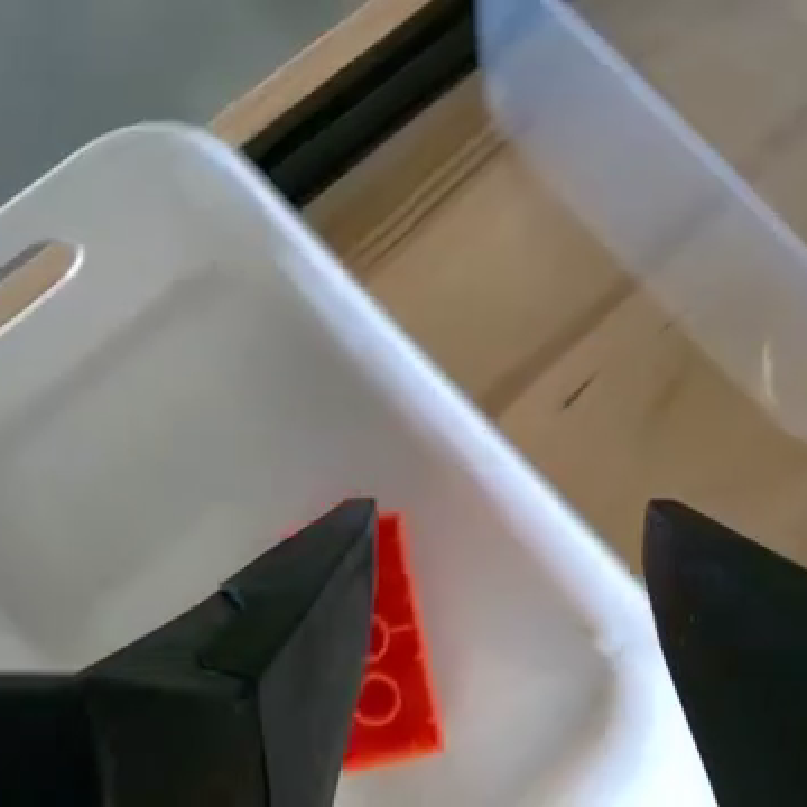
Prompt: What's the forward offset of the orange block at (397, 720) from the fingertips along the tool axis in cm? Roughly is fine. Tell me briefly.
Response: That'd be 6 centimeters.

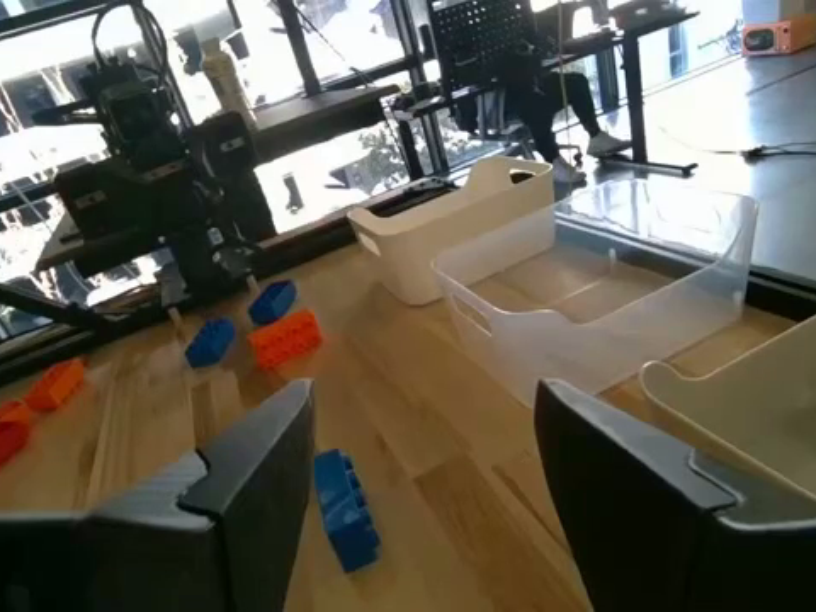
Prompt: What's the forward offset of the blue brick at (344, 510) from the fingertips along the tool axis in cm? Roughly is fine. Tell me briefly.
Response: That'd be 14 centimeters.

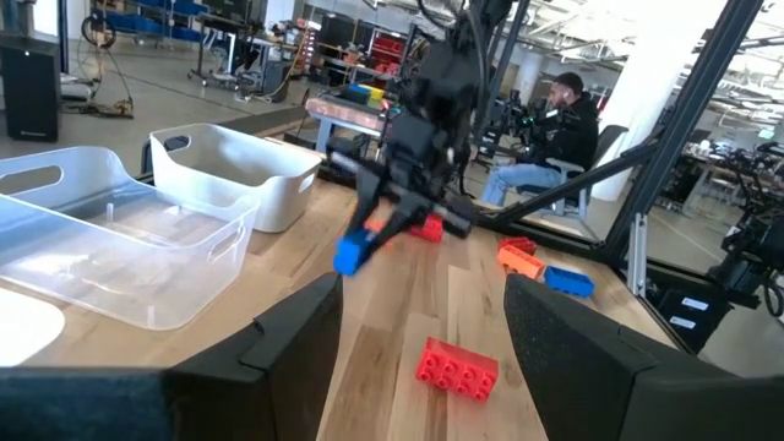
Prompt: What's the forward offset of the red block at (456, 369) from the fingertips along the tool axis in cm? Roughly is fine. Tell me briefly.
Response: That'd be 17 centimeters.

